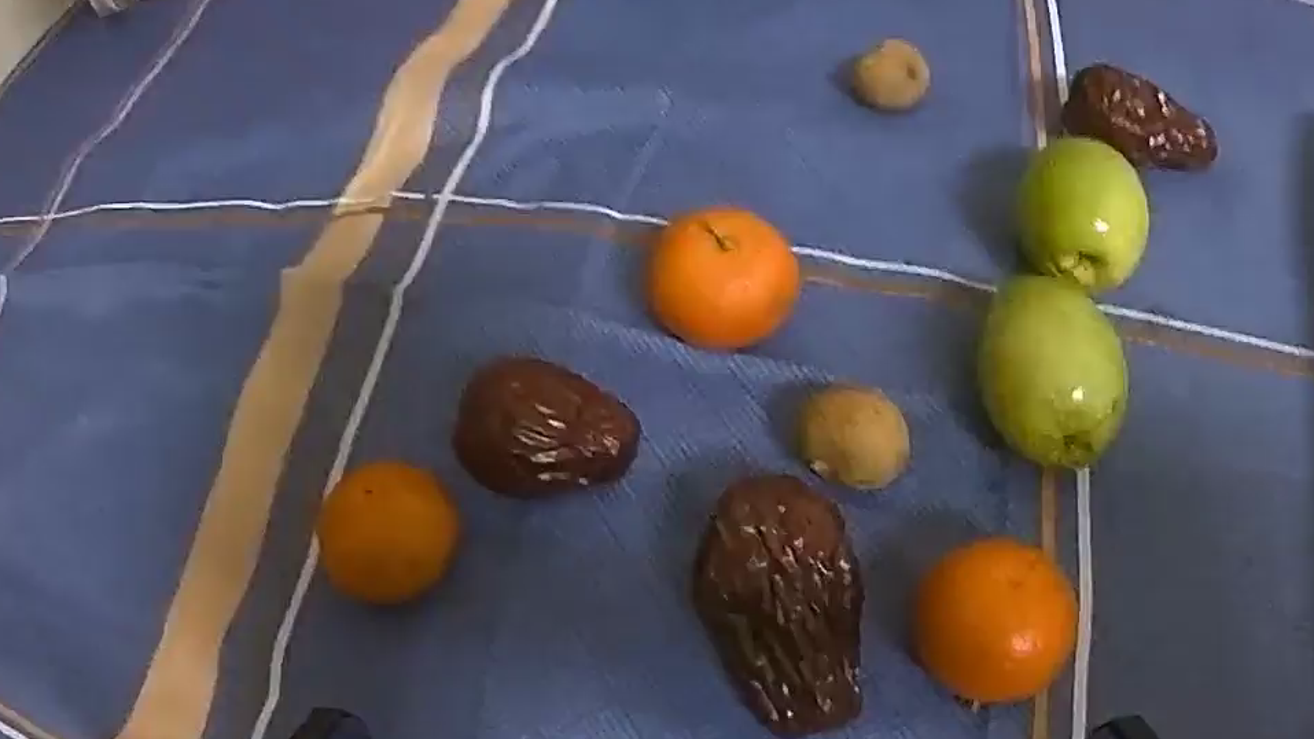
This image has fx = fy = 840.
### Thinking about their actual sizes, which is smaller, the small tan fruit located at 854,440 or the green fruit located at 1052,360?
the small tan fruit

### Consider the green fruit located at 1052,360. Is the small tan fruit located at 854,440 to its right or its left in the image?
left

